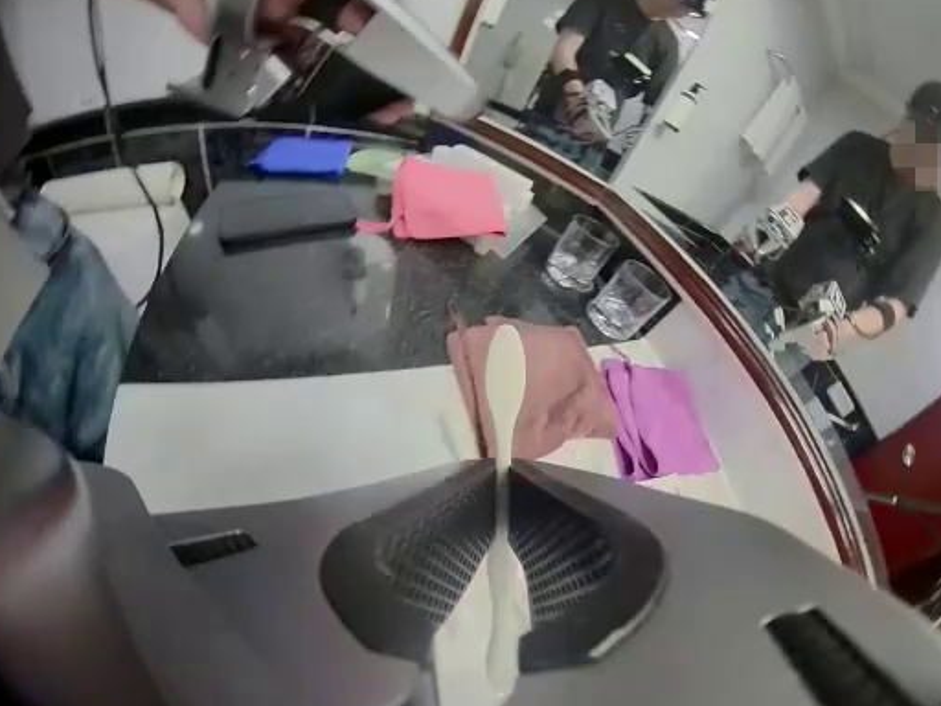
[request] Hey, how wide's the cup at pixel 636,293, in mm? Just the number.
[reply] 75
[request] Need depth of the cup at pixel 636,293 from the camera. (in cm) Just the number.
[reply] 33.9
